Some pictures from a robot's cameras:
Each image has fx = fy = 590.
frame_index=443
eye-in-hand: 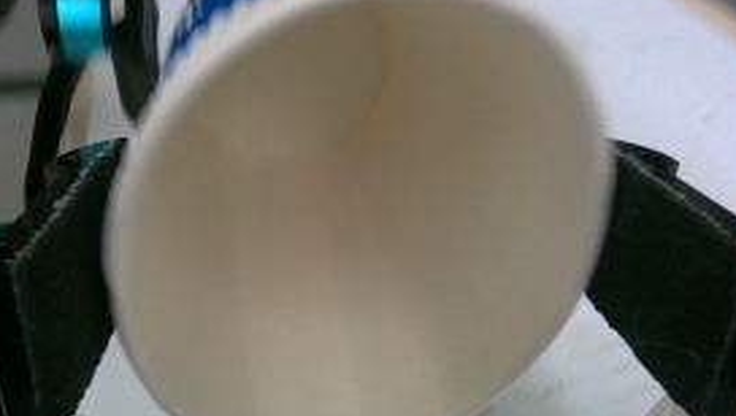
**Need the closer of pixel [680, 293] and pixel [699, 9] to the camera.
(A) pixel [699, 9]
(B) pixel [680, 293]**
B

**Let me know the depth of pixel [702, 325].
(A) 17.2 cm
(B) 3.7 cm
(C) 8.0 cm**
C

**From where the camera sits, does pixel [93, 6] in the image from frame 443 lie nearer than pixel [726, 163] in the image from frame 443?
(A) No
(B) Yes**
B

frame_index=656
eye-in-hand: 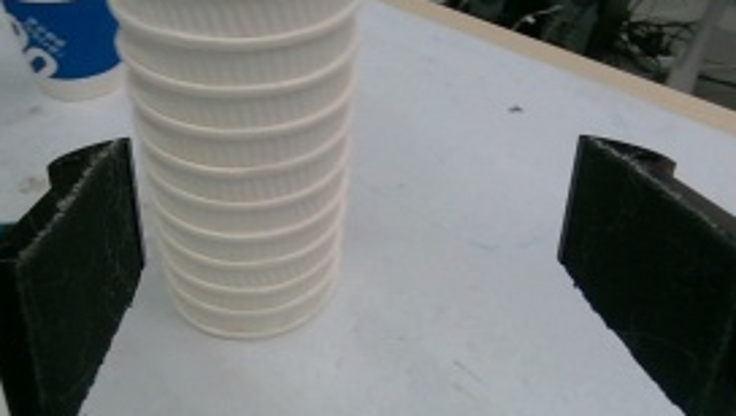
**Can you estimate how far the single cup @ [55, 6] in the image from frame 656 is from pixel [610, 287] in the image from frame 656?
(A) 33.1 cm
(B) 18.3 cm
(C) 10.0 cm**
A

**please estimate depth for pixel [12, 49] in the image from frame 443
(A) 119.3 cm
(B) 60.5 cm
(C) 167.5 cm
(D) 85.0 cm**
C

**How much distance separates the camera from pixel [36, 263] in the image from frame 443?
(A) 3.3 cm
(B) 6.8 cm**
B

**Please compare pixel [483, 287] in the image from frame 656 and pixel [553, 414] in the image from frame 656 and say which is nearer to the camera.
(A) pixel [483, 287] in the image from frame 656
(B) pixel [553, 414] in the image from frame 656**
B

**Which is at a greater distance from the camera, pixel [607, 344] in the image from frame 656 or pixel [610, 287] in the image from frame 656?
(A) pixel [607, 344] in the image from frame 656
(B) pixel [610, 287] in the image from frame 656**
A

